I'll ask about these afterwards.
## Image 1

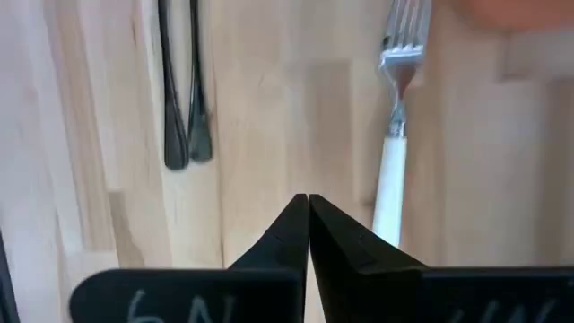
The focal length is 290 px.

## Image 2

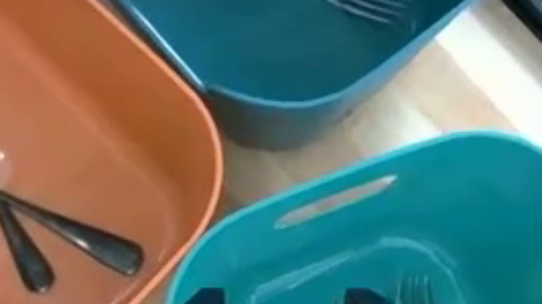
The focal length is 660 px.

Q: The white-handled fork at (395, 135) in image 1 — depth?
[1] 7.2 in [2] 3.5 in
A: [1]
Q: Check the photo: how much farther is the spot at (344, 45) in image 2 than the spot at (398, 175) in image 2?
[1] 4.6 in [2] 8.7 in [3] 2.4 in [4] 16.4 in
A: [1]
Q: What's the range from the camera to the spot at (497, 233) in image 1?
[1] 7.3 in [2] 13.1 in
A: [1]
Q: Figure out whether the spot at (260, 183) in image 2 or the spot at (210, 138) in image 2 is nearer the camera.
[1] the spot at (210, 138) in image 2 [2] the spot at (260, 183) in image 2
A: [1]
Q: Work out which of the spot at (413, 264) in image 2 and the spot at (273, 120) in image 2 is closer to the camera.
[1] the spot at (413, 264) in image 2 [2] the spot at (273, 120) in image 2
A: [2]
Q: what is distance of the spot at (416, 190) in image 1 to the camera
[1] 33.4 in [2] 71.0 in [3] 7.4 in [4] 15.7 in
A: [3]
